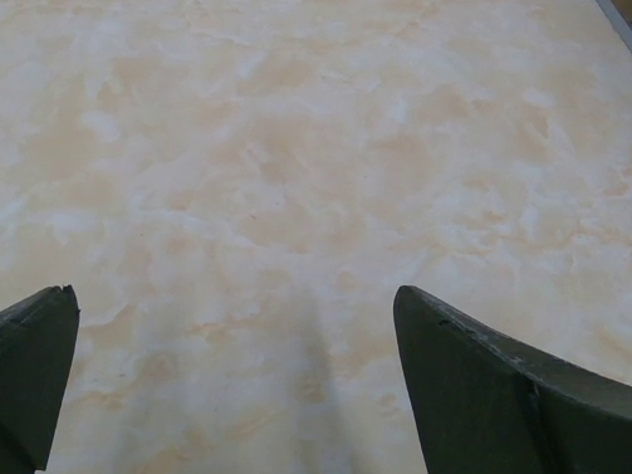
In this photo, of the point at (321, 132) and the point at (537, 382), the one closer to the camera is the point at (537, 382).
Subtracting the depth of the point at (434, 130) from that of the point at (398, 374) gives -2.6 inches.
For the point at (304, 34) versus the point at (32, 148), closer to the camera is the point at (32, 148).
